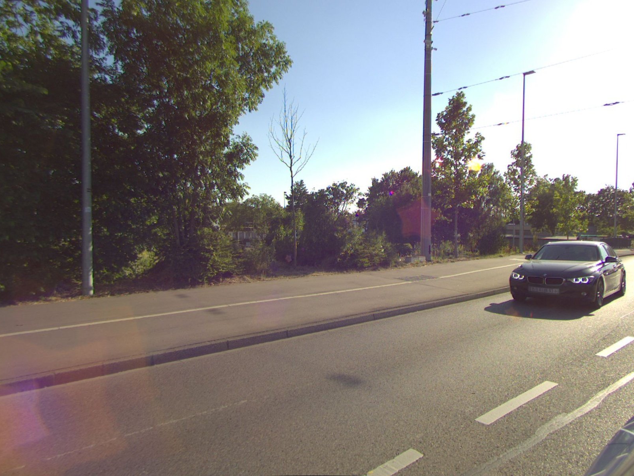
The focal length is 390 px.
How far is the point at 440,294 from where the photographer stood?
943cm

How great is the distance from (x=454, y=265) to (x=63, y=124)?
539 inches

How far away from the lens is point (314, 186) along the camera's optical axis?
14.2m

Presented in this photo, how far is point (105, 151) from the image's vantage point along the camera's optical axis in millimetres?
11506

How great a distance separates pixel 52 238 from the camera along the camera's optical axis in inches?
360

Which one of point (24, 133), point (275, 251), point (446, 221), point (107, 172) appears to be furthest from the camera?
point (446, 221)

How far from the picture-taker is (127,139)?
431 inches

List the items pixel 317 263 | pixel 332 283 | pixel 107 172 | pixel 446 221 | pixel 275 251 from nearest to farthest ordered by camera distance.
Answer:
pixel 107 172, pixel 332 283, pixel 317 263, pixel 275 251, pixel 446 221

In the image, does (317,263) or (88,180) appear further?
(317,263)

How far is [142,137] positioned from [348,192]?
7120 mm

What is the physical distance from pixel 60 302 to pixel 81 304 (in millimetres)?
619

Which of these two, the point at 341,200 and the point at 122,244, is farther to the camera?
the point at 341,200

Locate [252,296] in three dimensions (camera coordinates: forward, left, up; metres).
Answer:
(8.41, 1.37, -1.19)

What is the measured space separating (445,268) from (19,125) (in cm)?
1316

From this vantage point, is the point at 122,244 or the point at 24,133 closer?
the point at 24,133

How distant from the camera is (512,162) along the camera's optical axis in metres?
30.5

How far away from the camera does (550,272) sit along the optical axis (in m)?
8.70

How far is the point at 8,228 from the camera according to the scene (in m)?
7.52

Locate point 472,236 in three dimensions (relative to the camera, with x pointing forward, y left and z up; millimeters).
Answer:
(75491, -29901, 276)

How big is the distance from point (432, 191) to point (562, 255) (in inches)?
436

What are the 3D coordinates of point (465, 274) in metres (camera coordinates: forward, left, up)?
(13.21, -4.99, -1.18)

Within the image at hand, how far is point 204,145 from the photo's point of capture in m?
9.66

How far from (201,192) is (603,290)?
10249 millimetres
